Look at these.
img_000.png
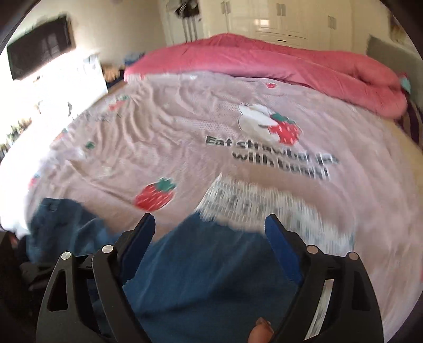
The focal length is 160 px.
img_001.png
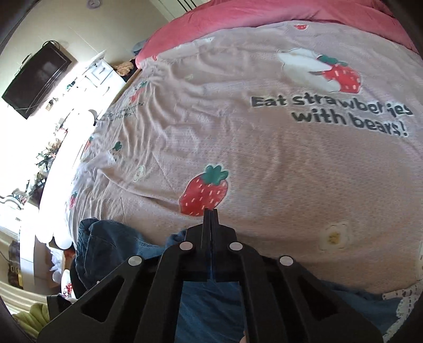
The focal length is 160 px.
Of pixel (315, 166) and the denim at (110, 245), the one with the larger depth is the denim at (110, 245).
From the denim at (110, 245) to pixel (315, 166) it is 29 centimetres.
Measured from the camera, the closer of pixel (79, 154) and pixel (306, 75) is pixel (306, 75).
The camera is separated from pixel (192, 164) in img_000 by 27 centimetres.
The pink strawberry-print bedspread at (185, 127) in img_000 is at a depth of 35 centimetres.
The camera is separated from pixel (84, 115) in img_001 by 106 centimetres.
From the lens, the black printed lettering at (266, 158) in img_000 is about 26 centimetres away.
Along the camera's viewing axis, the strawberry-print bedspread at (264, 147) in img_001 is 18 centimetres out.
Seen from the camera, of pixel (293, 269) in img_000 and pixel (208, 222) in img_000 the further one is pixel (208, 222) in img_000.
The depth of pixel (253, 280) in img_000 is 13 centimetres.
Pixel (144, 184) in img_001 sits 26 centimetres from the camera.
